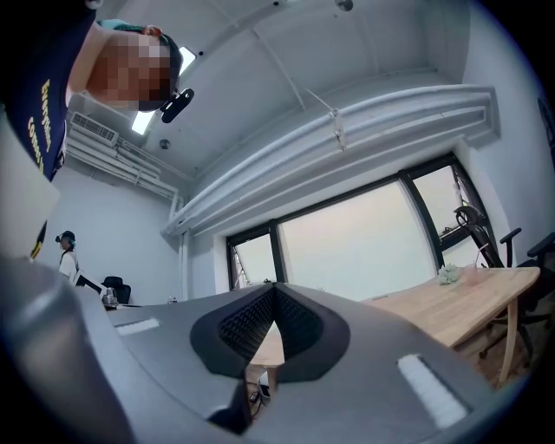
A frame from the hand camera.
Is the distance from the camera to pixel 287,170 greater than the distance to pixel 307,144? Answer in JSON. Answer: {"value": true}
Where along the depth axis is pixel 247,273, counting from the camera? Measure in centimeters. Answer in JSON. Answer: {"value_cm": 208}
Figure out the depth difference between pixel 189,186 and the closer pixel 267,246
Measure in centimeters. Answer in JSON. Answer: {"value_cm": 64}
need distance pixel 287,170 to pixel 307,144
Measure in centimeters. Answer in JSON. Answer: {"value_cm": 30}
